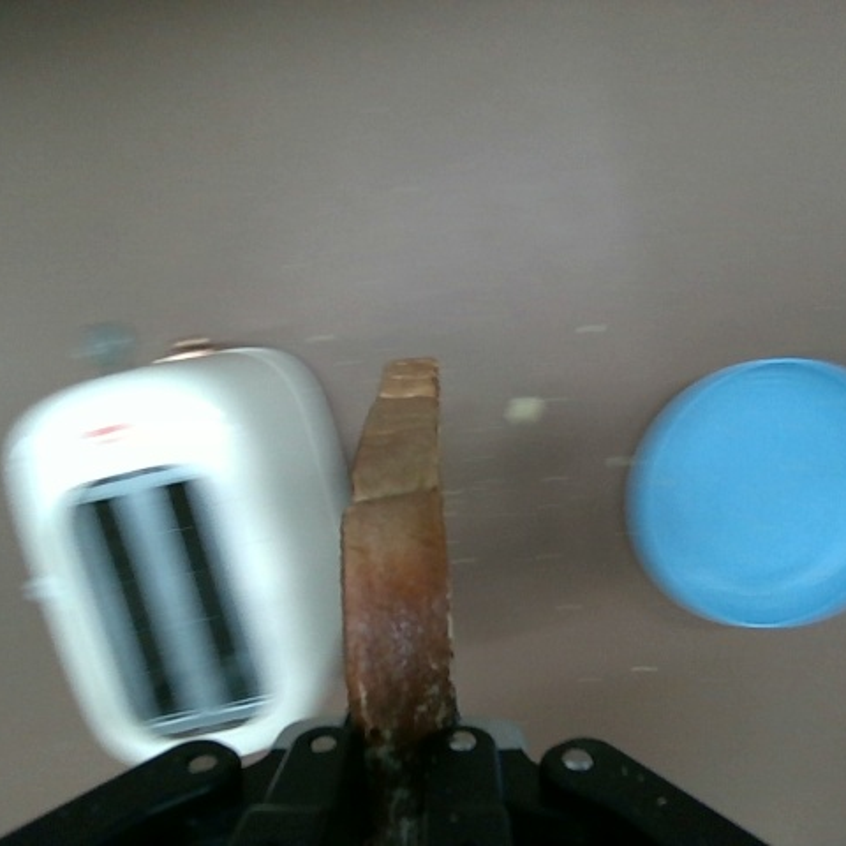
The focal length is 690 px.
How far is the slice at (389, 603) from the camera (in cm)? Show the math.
Real size ≈ 2.0 cm
Opposite edges: (342, 606), (451, 600)
Size in the image = √((451 − 342)² + (606 − 600)²) = 109 px
Distance from the camera = focal length × real size ÷ size in the image = 690 × 2.0 ÷ 109 = 12.7 cm
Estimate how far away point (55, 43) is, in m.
0.470
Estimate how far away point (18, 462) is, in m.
0.354
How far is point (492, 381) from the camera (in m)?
0.502
